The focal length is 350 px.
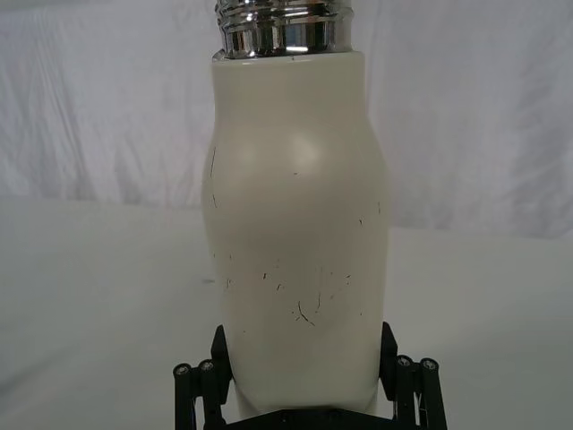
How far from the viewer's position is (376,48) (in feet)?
1.40

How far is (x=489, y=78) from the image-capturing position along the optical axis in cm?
40.7

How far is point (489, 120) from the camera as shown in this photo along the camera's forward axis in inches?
16.70

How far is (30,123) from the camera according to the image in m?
0.66

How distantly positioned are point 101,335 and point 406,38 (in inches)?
17.72

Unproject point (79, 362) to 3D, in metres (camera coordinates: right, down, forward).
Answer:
(-0.165, 0.111, 0.274)

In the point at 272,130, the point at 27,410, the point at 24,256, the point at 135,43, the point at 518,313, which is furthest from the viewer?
the point at 135,43

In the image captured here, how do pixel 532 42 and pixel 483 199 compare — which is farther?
pixel 483 199

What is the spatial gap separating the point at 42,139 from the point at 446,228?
0.73 meters

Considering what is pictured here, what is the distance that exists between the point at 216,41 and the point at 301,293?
46.8cm

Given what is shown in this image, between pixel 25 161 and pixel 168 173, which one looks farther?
pixel 25 161

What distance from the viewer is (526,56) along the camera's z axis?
1.276 ft

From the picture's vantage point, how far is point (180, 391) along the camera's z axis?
14.1 centimetres

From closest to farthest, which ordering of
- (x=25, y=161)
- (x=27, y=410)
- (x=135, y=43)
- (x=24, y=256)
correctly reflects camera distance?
(x=27, y=410) < (x=24, y=256) < (x=135, y=43) < (x=25, y=161)

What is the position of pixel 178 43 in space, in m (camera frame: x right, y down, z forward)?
(-0.160, -0.255, 0.504)

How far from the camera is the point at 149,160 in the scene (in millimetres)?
609

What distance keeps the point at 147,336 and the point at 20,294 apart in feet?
0.59

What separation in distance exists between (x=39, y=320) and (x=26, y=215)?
1.102ft

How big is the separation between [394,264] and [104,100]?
533 mm

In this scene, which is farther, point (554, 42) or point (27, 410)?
point (554, 42)

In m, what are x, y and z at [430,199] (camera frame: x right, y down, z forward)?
(0.193, -0.029, 0.482)

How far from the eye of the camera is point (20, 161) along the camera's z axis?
27.73 inches

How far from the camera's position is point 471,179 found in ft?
1.50
